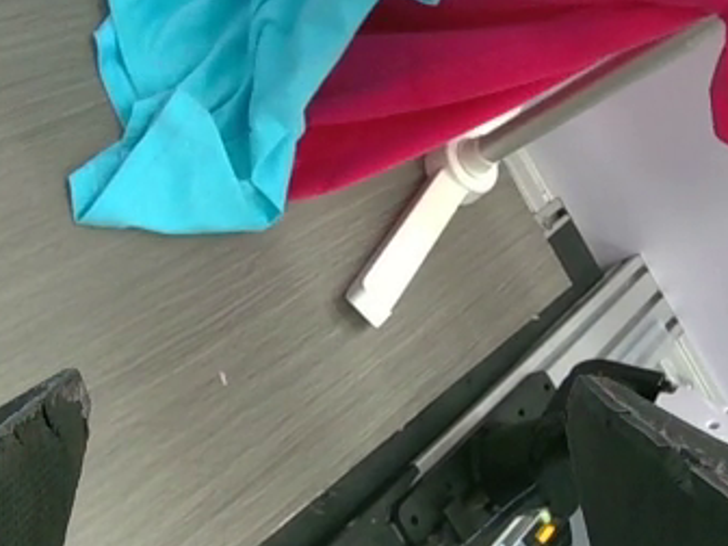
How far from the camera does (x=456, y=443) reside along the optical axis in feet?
2.02

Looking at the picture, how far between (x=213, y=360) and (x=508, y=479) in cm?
22.0

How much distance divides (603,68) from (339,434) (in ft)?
1.00

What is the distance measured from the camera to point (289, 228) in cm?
59.6

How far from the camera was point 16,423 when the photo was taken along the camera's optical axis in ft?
0.39

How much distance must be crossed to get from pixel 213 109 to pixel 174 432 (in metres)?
0.21

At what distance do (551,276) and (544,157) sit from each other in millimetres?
151

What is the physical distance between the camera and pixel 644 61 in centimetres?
55.4

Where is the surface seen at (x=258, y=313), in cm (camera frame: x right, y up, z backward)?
(-6.9, -2.6, -56.0)

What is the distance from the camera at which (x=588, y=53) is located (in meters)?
0.43

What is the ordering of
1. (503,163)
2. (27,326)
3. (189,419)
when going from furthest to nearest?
(503,163) → (189,419) → (27,326)

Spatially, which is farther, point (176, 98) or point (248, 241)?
point (248, 241)

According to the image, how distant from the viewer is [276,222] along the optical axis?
592 mm

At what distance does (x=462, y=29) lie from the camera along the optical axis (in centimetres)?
47.6

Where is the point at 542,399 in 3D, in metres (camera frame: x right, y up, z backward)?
(0.142, -0.101, -0.676)

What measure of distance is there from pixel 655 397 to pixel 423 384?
174 millimetres

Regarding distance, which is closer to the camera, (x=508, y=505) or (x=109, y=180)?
(x=109, y=180)

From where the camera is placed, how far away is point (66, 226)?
49.8 centimetres

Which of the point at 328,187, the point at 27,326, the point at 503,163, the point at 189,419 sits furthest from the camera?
the point at 503,163

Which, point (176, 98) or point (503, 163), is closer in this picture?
point (176, 98)

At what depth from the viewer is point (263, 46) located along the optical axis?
0.50 metres

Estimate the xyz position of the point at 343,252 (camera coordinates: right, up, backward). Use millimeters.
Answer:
(-15, 15, -620)

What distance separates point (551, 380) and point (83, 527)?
40.2 cm
